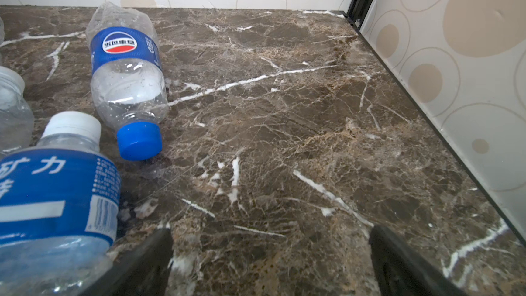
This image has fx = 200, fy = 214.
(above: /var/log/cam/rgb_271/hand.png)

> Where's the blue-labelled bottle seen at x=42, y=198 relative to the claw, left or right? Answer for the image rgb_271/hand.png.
Left.
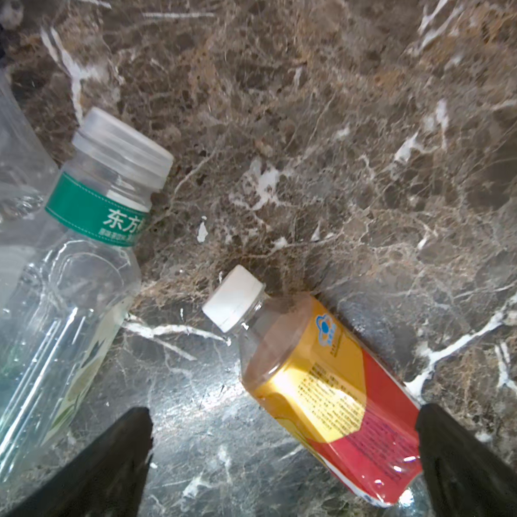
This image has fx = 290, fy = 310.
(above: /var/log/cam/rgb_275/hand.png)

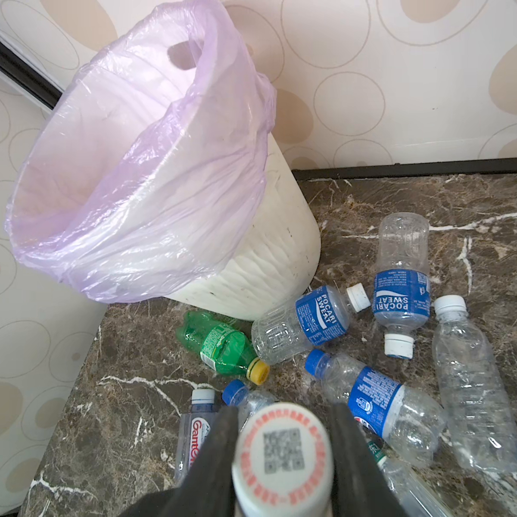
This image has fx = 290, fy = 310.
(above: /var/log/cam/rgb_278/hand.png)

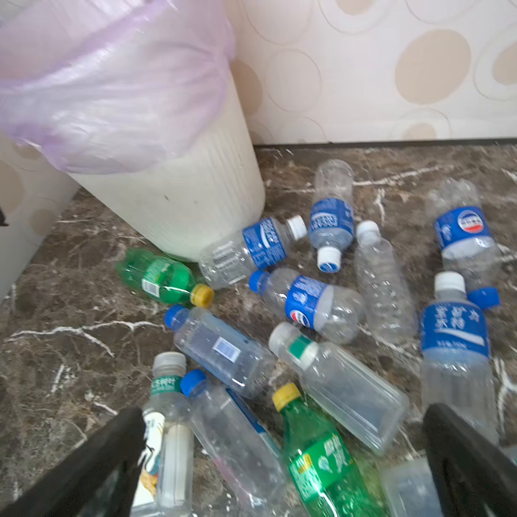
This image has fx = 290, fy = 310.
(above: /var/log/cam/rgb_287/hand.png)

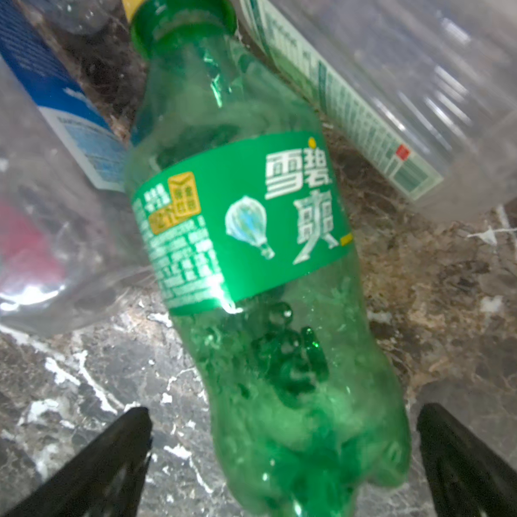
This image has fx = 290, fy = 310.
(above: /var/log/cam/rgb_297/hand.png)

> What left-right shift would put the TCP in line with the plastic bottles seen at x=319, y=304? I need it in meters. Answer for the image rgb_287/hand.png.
0.043 m right.
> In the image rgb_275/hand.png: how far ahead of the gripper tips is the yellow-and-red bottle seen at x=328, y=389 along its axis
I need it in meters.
About 0.030 m.
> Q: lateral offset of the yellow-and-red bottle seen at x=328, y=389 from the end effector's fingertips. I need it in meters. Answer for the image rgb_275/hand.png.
0.021 m right.
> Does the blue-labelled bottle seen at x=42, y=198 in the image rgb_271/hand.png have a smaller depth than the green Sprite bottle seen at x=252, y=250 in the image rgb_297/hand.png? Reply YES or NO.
NO.
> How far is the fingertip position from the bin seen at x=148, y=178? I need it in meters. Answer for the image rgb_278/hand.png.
About 0.165 m.
